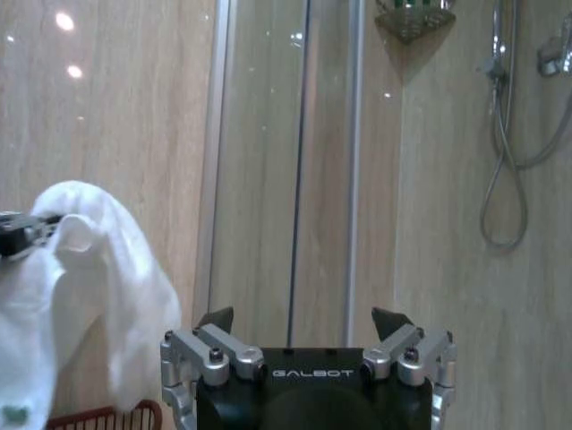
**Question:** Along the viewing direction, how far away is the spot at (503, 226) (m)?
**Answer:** ~0.975 metres.

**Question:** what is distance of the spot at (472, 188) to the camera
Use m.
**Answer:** ~1.066 metres.

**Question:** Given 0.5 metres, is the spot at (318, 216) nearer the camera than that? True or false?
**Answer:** False.

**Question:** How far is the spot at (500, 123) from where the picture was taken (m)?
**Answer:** ~0.993 metres.

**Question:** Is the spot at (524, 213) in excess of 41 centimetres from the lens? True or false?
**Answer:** True.

